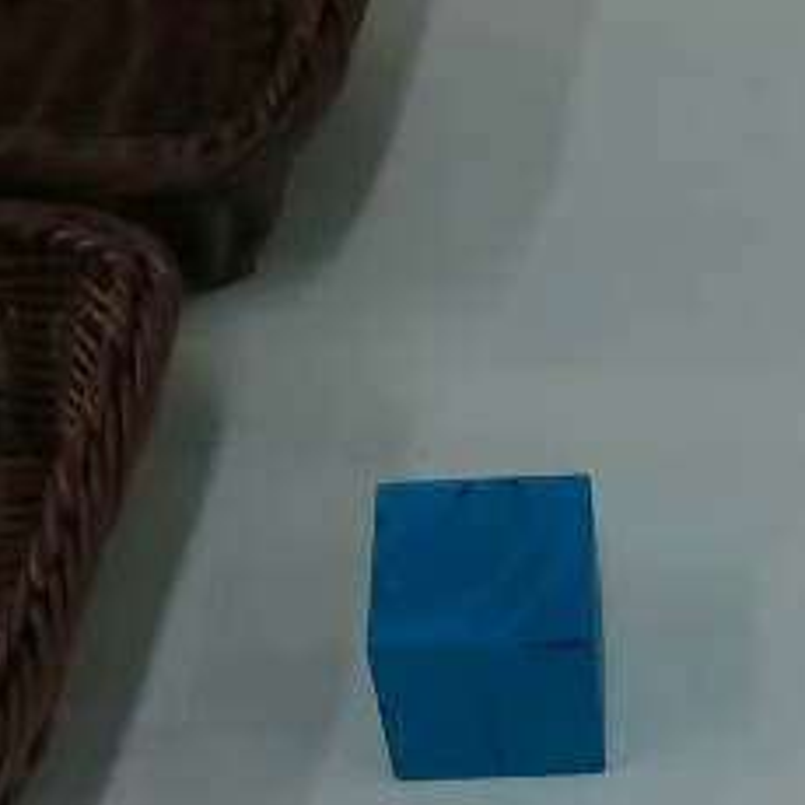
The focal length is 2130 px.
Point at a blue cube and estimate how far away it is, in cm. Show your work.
Pixel: (481, 565)
Edges: (479, 480), (490, 774)
Apparent size = √((490 − 479)² + (774 − 480)²) = 294 px
Actual size ≈ 6.6 cm
Depth = focal length × actual size / apparent size = 2130 × 6.6 / 294 = 47.8 cm
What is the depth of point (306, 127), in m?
0.551
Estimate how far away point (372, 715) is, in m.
0.499
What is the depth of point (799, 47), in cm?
65.9
